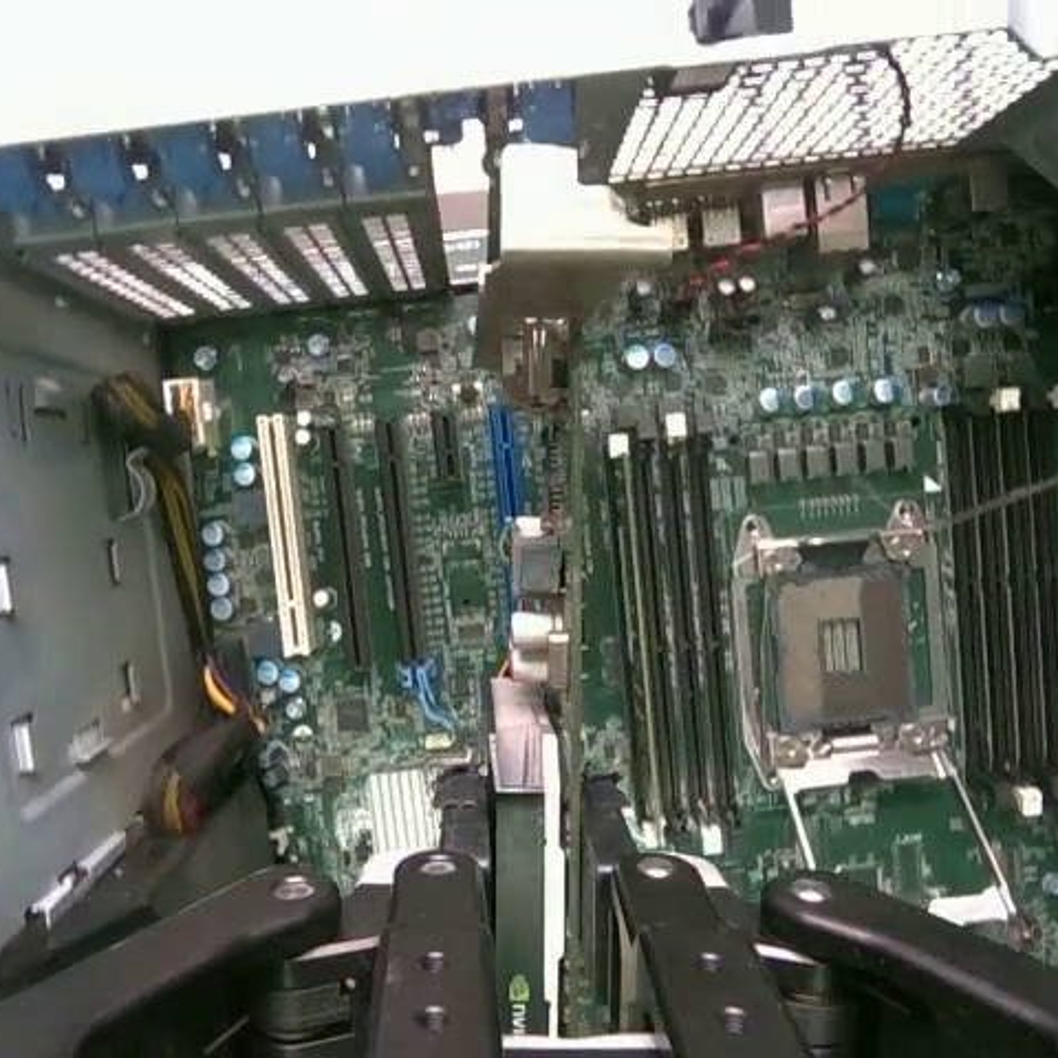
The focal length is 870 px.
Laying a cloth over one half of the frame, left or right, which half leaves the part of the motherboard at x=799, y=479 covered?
right
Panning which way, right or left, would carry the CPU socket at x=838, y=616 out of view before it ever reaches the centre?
left
